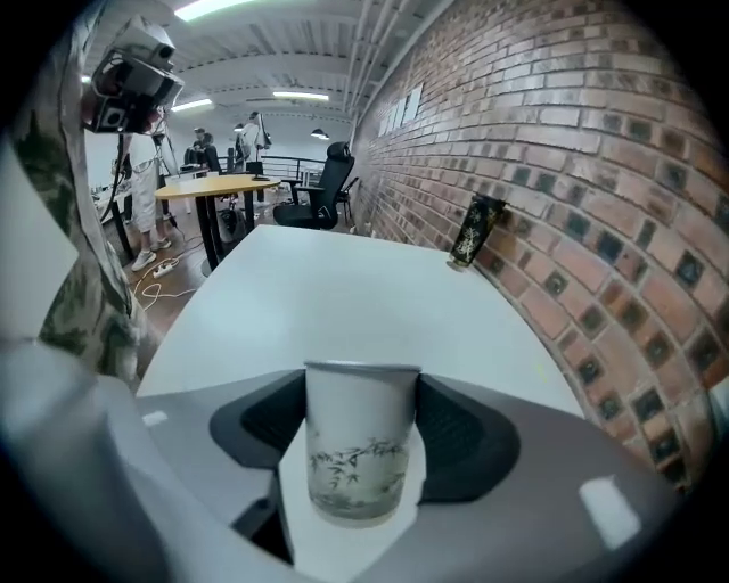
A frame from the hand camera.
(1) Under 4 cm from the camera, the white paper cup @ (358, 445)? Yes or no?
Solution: no
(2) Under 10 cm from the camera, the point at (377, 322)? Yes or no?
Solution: no
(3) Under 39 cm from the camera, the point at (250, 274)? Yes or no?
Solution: yes
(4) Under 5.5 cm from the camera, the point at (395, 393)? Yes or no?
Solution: no
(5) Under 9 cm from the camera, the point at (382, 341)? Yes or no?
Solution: no
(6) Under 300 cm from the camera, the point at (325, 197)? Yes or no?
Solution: yes
